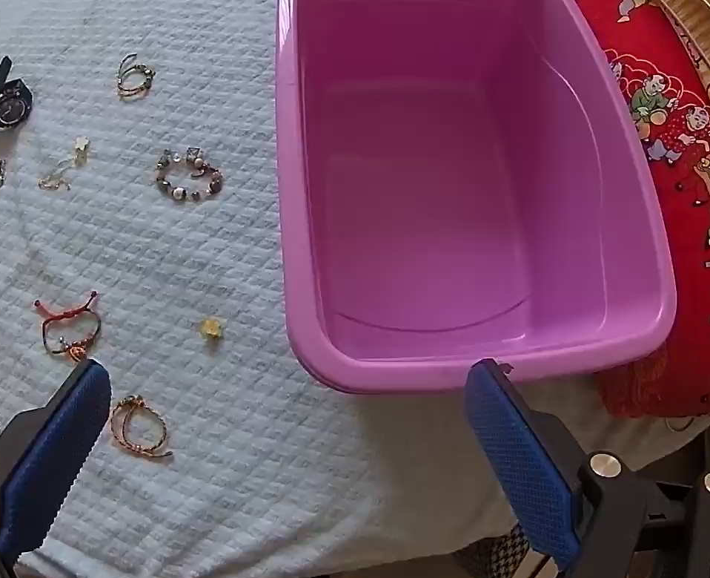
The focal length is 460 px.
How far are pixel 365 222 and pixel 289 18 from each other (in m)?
0.210

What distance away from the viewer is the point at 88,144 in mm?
435

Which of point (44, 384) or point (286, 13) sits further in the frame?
point (44, 384)

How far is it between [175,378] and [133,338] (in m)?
0.058

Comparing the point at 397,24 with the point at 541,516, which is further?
the point at 397,24

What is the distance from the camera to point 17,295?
0.394m

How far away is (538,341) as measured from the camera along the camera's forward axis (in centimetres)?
40.9

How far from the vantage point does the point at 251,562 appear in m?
0.361

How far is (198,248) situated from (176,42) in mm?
281

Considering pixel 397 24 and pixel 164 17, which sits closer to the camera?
pixel 397 24

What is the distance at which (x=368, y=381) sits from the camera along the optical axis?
0.739ft

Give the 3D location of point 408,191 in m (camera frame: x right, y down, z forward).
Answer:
(0.055, -0.097, 0.449)

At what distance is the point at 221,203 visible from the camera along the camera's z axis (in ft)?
1.426

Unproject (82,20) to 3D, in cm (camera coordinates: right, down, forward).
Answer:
(-37.7, -38.0, 47.7)

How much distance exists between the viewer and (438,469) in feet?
1.283

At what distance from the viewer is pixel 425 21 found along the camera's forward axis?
1.283ft

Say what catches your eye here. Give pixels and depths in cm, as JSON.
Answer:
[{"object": "empty purple plastic tub", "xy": [456, 176], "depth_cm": 45.8}]

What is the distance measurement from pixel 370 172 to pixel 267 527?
1.167 ft
